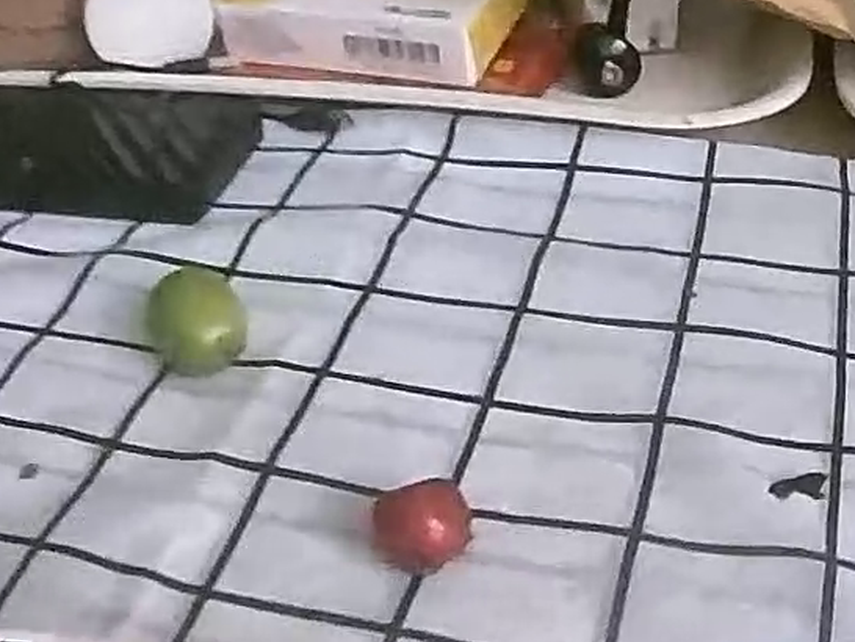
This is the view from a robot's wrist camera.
As the camera sees it, on which side, right or left, is the small red fruit @ (x=425, y=522) free to be touched without a sideways swipe also catching the green fruit @ (x=199, y=317)?

right

Is the list [the small red fruit @ (x=425, y=522), the green fruit @ (x=199, y=317)] already sorted by image x from smallest to largest, with x growing rightward?

no

